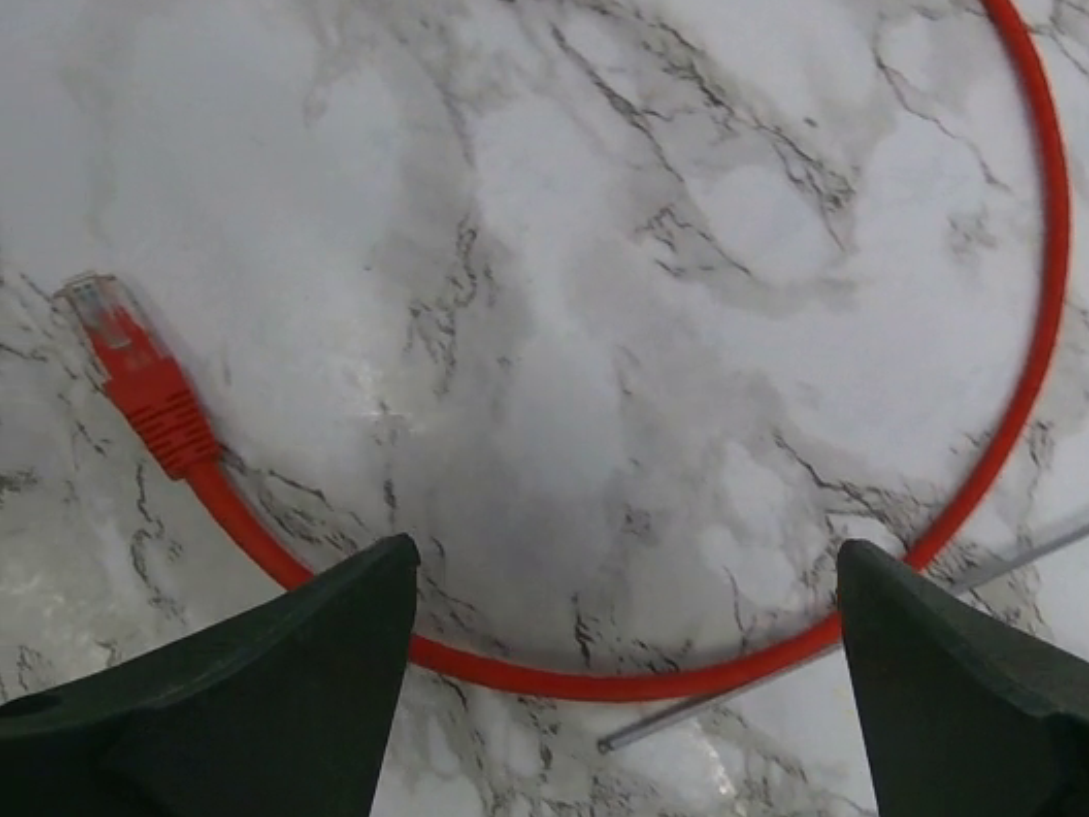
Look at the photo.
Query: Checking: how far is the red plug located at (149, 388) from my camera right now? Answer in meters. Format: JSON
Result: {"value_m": 0.160}
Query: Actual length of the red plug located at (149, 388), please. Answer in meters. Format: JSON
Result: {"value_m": 0.045}
